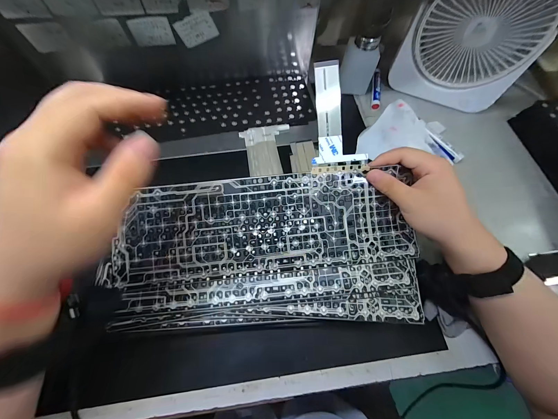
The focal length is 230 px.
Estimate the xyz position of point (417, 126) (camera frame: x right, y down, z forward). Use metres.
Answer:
(0.249, -0.149, 0.421)

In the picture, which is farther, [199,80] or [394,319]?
[199,80]

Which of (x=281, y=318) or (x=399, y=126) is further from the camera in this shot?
(x=399, y=126)

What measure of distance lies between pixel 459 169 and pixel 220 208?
0.49 m

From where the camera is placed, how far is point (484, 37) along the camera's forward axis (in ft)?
1.17

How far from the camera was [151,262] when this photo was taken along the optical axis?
0.914ft

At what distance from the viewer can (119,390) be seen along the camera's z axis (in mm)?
245

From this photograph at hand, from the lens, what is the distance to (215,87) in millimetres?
458

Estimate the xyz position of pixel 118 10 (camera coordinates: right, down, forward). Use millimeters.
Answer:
(-235, -291, 342)

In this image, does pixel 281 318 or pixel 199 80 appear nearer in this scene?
pixel 281 318

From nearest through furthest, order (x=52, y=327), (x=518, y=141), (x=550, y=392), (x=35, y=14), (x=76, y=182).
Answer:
(x=76, y=182), (x=52, y=327), (x=550, y=392), (x=35, y=14), (x=518, y=141)

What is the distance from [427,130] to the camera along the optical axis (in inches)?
16.63

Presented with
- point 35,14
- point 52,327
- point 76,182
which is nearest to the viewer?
point 76,182

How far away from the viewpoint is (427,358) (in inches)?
11.38

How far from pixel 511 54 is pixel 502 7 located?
0.07 metres

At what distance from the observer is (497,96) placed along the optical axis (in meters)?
0.41

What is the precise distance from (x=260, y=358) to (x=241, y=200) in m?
0.19

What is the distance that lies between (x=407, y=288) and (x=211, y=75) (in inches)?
19.61

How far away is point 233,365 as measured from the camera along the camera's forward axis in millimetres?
275

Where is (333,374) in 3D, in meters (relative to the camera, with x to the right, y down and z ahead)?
(0.064, 0.194, 0.276)

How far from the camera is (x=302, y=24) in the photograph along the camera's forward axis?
1.313 feet

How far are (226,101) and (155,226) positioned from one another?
281 mm

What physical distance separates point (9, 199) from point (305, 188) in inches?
9.43
